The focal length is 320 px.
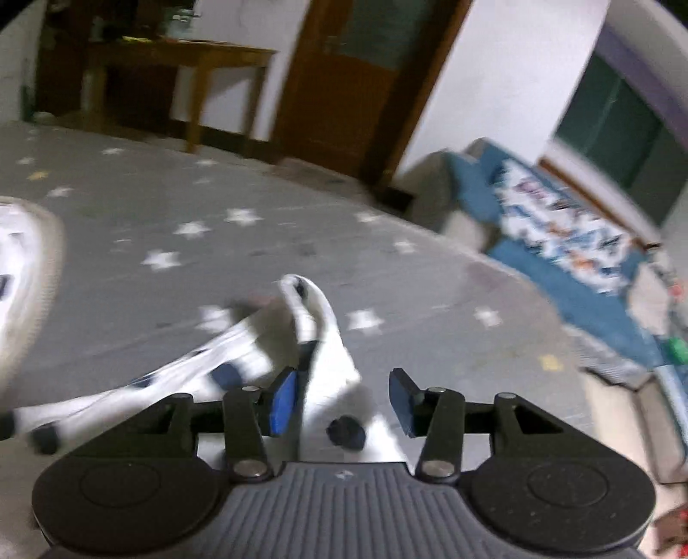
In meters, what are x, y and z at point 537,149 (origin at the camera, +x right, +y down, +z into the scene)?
(1.234, -0.937, 1.595)

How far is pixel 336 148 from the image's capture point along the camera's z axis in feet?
6.934

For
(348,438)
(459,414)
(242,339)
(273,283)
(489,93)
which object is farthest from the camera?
(489,93)

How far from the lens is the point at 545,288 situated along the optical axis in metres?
1.217

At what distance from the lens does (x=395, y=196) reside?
2033 mm

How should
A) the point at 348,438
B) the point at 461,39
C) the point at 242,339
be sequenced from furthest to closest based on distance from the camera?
the point at 461,39
the point at 242,339
the point at 348,438

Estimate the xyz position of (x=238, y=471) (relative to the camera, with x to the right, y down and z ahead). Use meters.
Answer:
(-0.020, 0.034, 0.052)

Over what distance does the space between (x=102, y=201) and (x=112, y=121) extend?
282.1 cm

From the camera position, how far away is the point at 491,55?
4.261ft

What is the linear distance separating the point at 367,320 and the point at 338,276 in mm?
46

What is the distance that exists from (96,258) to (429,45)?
2223 millimetres

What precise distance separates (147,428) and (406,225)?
332 mm

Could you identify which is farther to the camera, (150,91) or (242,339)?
(150,91)

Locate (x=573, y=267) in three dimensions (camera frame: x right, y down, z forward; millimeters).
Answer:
(1359, -176, 1523)

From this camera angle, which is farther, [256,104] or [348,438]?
[256,104]

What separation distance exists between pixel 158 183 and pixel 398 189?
6.300ft

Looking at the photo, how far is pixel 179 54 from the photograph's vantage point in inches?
36.59

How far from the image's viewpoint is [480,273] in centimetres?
32.7

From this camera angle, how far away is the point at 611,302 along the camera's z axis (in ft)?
4.912

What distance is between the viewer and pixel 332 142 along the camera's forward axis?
2.085m

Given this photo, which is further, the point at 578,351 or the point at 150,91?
the point at 150,91

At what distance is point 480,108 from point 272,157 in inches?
55.08

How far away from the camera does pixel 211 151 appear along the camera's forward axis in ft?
6.321
